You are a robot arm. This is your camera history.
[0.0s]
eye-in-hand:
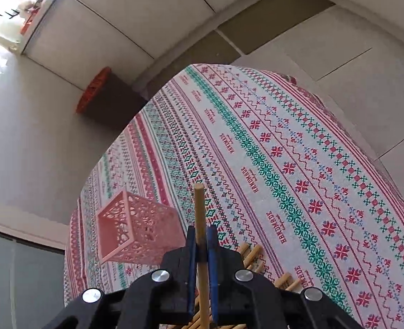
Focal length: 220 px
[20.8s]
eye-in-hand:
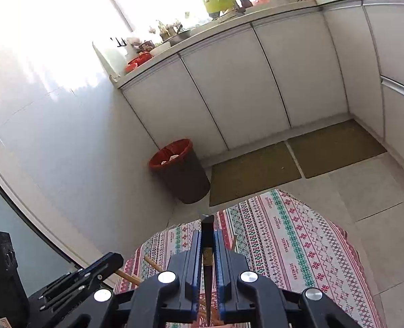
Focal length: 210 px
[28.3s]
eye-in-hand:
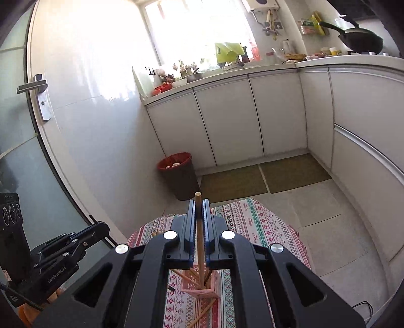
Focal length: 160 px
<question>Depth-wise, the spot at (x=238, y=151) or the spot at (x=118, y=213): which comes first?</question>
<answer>Looks like the spot at (x=118, y=213).</answer>
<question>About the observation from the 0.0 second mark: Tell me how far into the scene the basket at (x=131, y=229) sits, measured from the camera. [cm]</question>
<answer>22.6 centimeters, roughly.</answer>
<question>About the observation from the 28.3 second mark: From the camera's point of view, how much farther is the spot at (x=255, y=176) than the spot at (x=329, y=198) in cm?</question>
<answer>The spot at (x=255, y=176) is 47.1 centimeters farther back.</answer>
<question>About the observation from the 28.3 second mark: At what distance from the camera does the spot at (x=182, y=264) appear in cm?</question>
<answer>Roughly 6.5 centimeters.</answer>
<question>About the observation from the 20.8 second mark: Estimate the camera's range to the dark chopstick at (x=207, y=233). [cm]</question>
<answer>Approximately 11.2 centimeters.</answer>
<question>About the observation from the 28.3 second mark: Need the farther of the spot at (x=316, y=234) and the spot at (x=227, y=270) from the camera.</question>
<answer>Probably the spot at (x=316, y=234).</answer>
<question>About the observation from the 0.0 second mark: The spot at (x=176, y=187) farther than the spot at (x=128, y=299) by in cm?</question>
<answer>Around 29.2 centimeters, I think.</answer>
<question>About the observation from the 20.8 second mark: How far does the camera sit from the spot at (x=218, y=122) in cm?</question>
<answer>Around 118.2 centimeters.</answer>
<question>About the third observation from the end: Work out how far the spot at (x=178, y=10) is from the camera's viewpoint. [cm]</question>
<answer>Somewhere near 89.2 centimeters.</answer>
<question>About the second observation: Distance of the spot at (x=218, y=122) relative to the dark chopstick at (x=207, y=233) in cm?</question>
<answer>roughly 111.0 centimeters</answer>
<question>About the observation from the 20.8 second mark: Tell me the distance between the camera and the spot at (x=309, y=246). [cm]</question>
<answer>That's 38.6 centimeters.</answer>
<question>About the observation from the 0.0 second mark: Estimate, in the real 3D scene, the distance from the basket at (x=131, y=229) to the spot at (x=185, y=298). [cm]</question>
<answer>They're about 17.4 centimeters apart.</answer>
